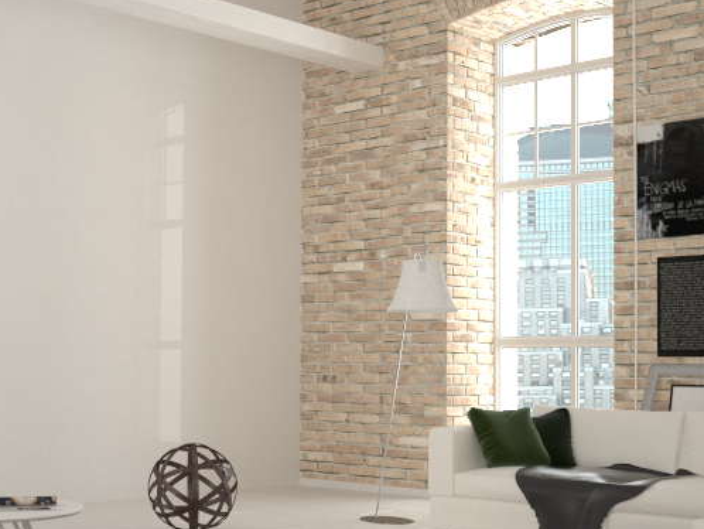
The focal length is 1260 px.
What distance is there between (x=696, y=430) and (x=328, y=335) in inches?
164

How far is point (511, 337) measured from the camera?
10.4 meters

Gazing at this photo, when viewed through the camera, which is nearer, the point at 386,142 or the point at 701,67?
the point at 701,67

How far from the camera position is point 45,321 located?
8.90 metres

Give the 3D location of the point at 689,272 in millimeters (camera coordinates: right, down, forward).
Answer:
(2247, 58, 8666)

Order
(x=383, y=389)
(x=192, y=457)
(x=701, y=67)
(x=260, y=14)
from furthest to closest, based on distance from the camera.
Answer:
(x=383, y=389) > (x=260, y=14) > (x=701, y=67) > (x=192, y=457)

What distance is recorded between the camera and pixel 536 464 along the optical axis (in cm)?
736

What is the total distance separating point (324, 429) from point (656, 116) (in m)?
3.79

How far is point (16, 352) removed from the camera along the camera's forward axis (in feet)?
28.5

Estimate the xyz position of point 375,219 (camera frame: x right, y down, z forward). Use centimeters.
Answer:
(18, -36, 1048)

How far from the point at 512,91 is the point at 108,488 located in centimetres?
458

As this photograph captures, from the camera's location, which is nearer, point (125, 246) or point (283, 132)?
point (125, 246)

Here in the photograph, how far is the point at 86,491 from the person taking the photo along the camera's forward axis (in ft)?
29.8

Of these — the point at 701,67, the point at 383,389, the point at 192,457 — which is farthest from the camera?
the point at 383,389

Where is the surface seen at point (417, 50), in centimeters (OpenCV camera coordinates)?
(52, -172, 1032)

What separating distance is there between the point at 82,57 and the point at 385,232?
283cm

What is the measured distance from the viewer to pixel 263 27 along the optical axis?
31.1ft

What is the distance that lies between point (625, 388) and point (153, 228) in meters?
3.71

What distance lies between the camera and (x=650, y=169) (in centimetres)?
890

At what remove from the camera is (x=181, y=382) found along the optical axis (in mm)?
9865

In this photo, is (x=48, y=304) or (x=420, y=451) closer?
(x=48, y=304)

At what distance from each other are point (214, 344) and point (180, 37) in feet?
8.11

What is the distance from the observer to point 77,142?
9205 mm
